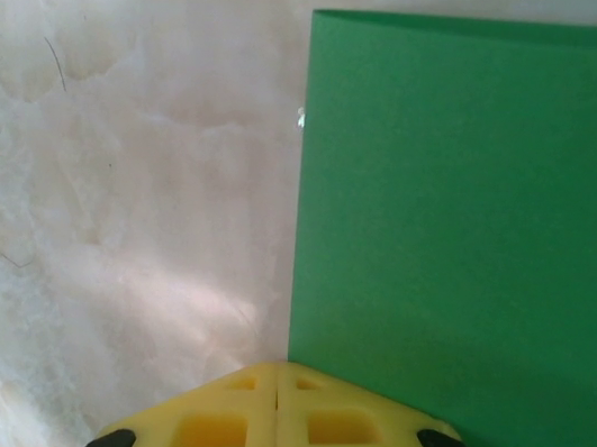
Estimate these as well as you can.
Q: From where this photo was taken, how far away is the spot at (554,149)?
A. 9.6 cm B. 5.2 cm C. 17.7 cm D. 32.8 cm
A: B.
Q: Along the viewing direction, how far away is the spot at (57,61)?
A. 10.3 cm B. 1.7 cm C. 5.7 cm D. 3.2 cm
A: A.
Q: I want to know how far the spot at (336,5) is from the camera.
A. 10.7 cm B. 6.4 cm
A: B.
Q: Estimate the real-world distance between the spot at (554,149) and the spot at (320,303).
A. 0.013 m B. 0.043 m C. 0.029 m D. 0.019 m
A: B.
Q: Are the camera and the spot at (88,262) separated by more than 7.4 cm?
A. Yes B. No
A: A.
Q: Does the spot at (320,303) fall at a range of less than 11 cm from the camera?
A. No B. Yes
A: B.
